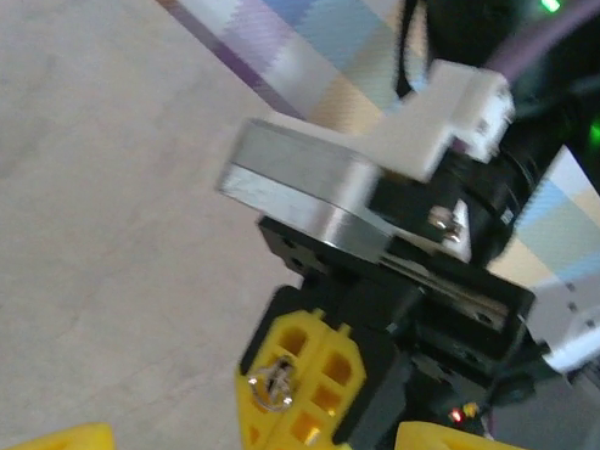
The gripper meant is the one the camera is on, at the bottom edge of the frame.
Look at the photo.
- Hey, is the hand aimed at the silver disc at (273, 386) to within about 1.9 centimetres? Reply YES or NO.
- NO
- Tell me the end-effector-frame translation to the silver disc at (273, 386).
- right 0.7 centimetres / down 4.2 centimetres / forward 6.9 centimetres
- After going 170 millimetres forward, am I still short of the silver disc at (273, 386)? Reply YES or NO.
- NO
